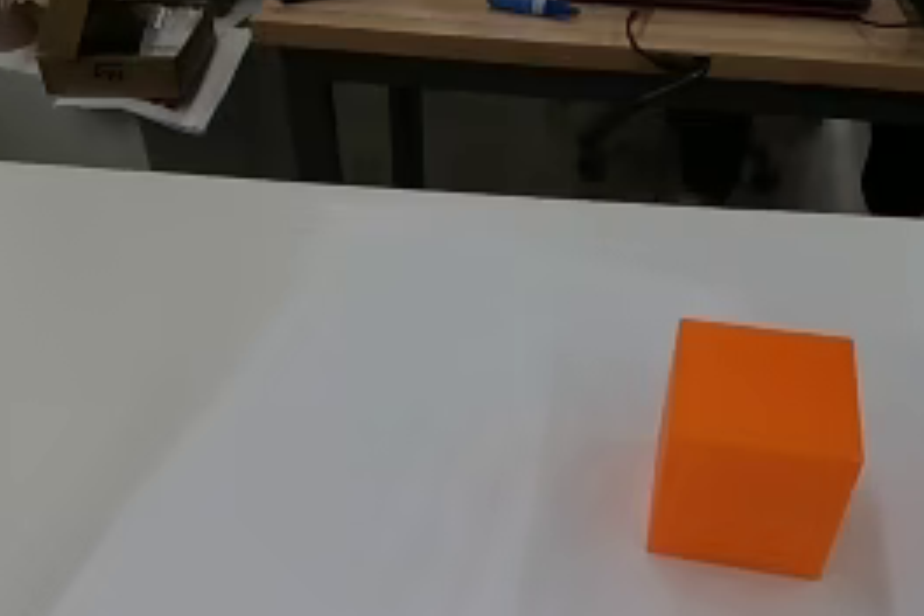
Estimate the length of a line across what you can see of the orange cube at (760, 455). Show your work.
True size ~ 7.1 cm
Endpoints: (744, 570), (778, 331)
Apparent size = sqrt((778 - 744)**2 + (570 - 331)**2) = 241 px
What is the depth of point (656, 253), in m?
0.70
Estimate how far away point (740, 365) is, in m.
0.30
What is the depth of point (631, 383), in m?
0.38
